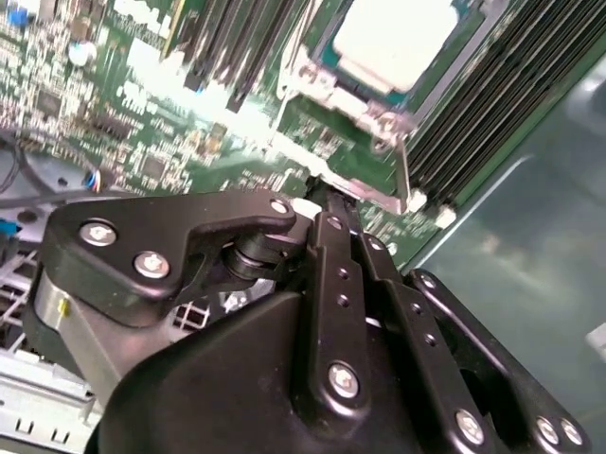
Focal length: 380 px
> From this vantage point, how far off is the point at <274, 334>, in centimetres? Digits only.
7.6
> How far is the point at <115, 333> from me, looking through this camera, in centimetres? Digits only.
6.7
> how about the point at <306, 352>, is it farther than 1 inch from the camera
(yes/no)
Yes.
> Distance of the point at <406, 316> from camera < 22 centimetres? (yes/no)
Yes.
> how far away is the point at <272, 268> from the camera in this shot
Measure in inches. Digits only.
4.5
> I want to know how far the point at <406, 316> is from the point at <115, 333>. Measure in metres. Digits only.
0.063
